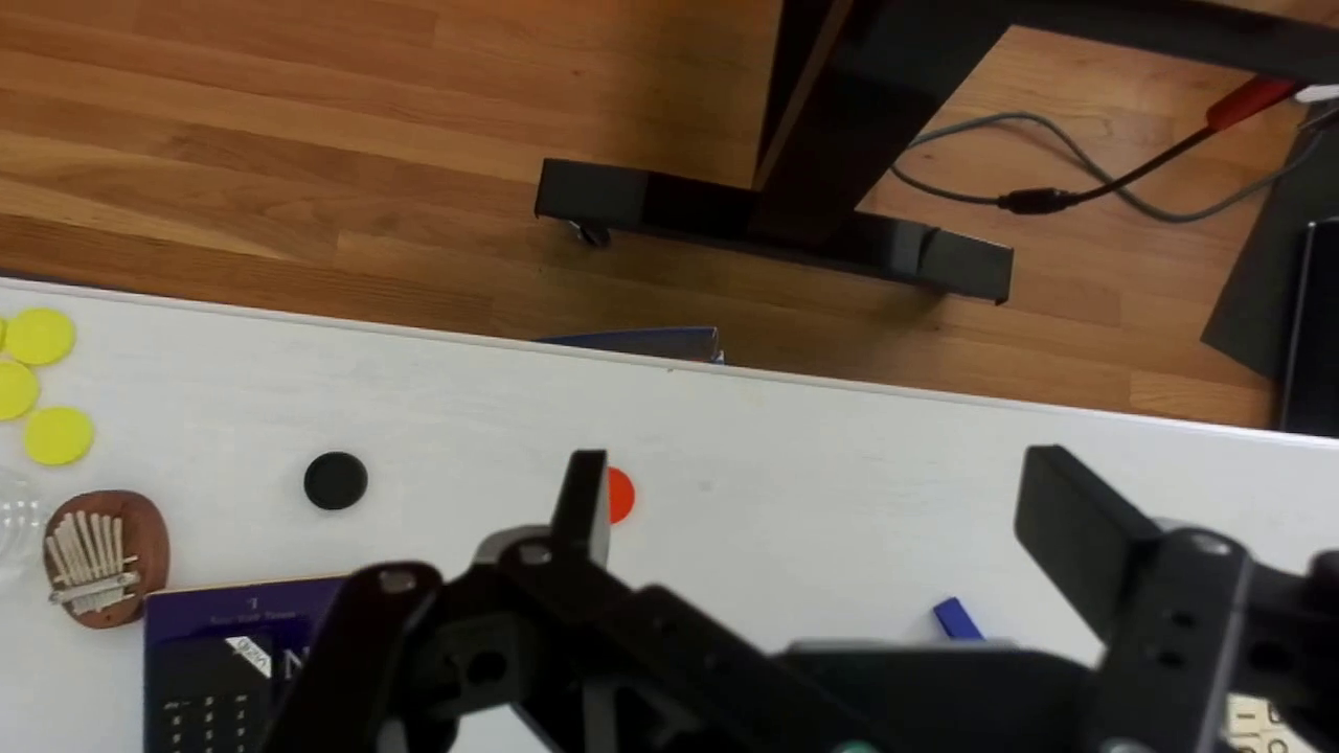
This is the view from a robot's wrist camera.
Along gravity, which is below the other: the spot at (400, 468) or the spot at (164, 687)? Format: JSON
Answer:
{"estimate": "spot at (400, 468)"}
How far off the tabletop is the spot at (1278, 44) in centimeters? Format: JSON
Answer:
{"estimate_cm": 5.7}
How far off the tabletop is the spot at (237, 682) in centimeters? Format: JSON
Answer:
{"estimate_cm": 4.9}
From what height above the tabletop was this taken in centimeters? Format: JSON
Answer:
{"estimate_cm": 43.8}
